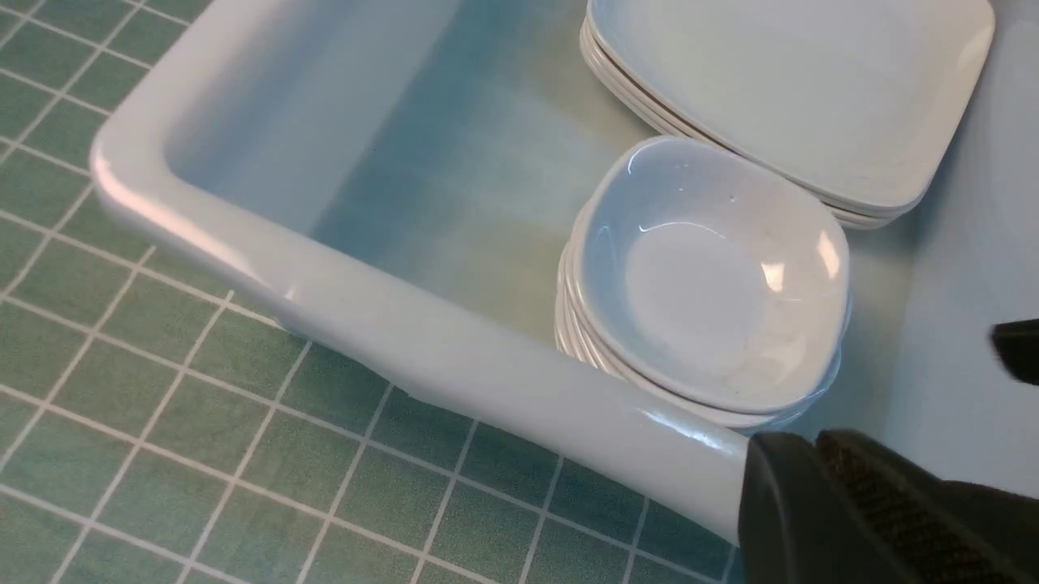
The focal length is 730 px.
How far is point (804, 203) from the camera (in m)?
0.36
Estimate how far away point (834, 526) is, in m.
0.09
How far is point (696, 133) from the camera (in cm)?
43.3
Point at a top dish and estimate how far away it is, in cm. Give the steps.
Location: (705, 276)
Opposite edges: (581, 215), (840, 337)
Size in pixels = sqrt((840 - 581)^2 + (337 - 215)^2) = 286 px
True size: about 12.9 cm
Distance from the camera = focal length * true size / size in pixels = 730 * 12.9 / 286 = 32.9 cm
